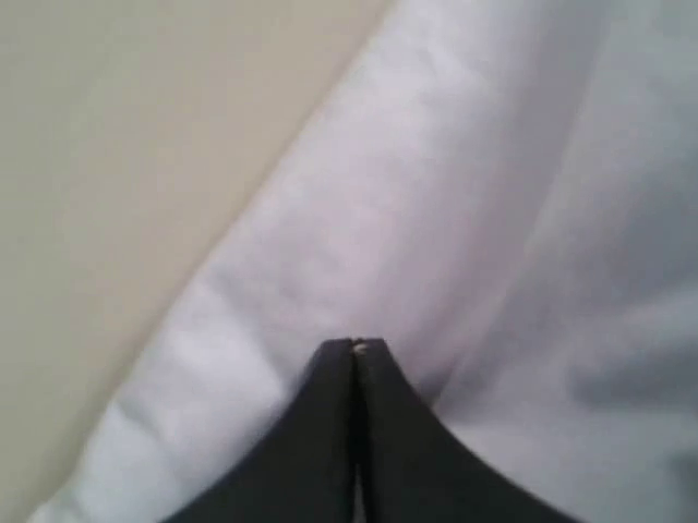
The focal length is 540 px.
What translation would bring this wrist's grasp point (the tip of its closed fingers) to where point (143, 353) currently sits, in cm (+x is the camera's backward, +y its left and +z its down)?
(-1.9, 5.4, -0.2)

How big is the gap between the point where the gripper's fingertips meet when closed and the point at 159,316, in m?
0.056

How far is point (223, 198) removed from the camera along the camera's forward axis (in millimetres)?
143

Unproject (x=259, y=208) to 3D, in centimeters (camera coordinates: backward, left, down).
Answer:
(-14.3, 2.3, -0.8)

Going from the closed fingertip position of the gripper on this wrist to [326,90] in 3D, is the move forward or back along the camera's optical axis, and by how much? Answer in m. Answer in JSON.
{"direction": "forward", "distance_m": 0.029}

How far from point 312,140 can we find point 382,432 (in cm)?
8.8

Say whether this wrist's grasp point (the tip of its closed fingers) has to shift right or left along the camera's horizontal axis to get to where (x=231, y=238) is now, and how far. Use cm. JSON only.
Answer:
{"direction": "left", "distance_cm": 3.2}

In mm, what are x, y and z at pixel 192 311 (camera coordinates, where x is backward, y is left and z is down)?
(-138, 40, 19)

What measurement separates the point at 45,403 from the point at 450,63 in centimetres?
13.9

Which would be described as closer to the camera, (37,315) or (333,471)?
(333,471)

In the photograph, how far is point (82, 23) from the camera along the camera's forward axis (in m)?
0.159

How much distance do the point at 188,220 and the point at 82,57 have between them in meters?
0.061

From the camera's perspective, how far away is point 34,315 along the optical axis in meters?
0.143

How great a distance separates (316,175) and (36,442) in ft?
0.321

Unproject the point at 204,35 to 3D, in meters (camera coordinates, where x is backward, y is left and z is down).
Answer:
(-0.154, 0.041, -0.058)

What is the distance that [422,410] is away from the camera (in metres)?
0.086

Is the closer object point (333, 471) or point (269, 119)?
point (333, 471)

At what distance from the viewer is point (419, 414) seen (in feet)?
0.277

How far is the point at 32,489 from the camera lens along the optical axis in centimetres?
13.4

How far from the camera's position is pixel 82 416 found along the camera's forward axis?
13.6 centimetres

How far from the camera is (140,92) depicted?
153 mm

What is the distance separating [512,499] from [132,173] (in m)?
0.125

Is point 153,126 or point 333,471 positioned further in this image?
point 153,126

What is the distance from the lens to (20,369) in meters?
0.141
